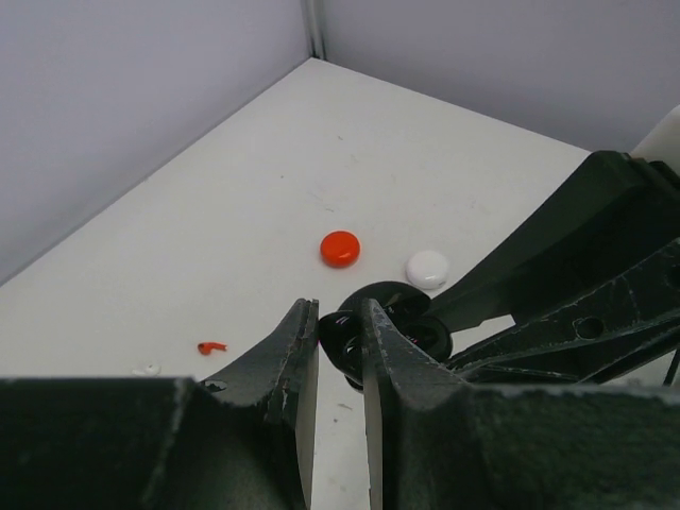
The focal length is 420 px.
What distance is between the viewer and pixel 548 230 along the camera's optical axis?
6.77 inches

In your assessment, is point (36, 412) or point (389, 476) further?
point (389, 476)

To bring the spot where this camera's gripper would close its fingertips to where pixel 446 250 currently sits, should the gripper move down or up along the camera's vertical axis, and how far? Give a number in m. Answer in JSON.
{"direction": "up", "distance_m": 0.029}

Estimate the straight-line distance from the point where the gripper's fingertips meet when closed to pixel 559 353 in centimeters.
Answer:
10.6

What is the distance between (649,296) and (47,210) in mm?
675

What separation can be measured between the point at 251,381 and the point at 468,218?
50.0cm

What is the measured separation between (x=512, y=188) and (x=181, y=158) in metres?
0.505

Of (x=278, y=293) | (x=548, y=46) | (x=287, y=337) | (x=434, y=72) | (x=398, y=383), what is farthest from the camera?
(x=434, y=72)

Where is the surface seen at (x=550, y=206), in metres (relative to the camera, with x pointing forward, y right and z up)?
(0.173, 0.088, 0.022)

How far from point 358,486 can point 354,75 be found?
65.8 cm

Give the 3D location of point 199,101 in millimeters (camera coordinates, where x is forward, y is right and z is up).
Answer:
(682, -233, 260)

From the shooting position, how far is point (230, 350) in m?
0.463

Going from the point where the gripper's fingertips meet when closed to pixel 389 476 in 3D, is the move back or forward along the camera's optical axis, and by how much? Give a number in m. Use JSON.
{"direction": "back", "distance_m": 0.085}

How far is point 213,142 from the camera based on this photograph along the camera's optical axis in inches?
26.84

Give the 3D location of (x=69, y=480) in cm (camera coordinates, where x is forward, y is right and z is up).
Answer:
(2.9, -1.9, -1.6)

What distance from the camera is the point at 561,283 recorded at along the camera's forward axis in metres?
0.194

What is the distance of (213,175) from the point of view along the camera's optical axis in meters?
0.636

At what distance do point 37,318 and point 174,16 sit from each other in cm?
44.9

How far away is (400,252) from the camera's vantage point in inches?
20.33

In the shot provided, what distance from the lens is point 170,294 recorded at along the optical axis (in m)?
0.514

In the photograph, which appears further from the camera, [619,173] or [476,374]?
[476,374]

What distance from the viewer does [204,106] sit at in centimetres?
69.5

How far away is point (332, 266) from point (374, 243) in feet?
0.206

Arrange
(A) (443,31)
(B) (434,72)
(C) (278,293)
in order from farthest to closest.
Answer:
(B) (434,72) > (A) (443,31) > (C) (278,293)

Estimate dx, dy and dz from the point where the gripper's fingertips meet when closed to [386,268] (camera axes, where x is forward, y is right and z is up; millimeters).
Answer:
(355, 55, 7)

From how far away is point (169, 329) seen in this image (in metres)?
0.486

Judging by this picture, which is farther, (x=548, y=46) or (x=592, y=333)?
(x=548, y=46)
